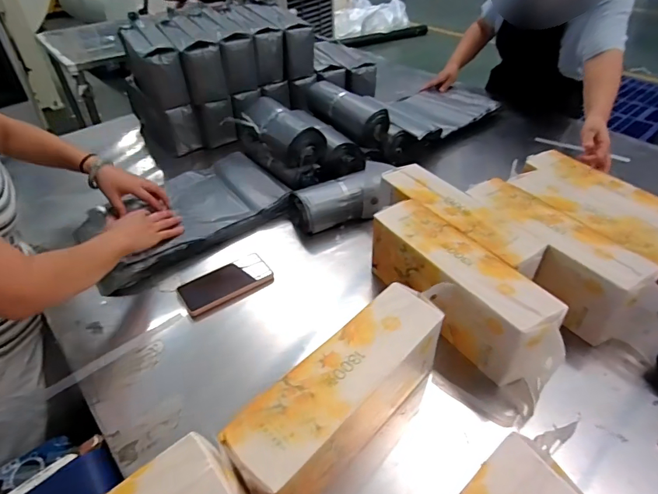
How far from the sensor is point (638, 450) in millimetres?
563

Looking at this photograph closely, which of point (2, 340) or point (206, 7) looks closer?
point (2, 340)

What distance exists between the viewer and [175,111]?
3.559ft

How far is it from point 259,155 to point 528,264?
2.148 ft

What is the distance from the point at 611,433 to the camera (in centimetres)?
58.2

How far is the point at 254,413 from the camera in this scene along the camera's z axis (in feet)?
1.535

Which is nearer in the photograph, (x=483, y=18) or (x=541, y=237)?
(x=541, y=237)

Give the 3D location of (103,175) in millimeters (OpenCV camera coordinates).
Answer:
(-459, -146, 877)

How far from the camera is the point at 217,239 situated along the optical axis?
87.2 centimetres

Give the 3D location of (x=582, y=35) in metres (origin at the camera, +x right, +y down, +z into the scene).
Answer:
(0.647, -0.540, 1.099)

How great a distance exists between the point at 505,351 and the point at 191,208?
695 mm

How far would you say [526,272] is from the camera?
2.156 feet

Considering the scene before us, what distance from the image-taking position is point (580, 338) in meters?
0.695

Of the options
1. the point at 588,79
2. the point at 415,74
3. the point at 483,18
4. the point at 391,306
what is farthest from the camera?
the point at 415,74

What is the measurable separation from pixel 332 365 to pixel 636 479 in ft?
1.333

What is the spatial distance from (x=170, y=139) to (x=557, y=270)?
3.123 ft

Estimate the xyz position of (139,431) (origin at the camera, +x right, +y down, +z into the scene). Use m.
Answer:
(-0.260, 0.252, 0.590)

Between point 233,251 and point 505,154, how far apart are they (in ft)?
2.633

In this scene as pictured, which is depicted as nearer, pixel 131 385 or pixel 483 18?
pixel 131 385

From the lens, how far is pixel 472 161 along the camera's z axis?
119.9 centimetres

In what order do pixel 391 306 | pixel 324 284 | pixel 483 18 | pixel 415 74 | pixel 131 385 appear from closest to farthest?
pixel 391 306, pixel 131 385, pixel 324 284, pixel 483 18, pixel 415 74

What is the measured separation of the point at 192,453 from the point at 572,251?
0.587 meters

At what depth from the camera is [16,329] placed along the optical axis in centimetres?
70.3
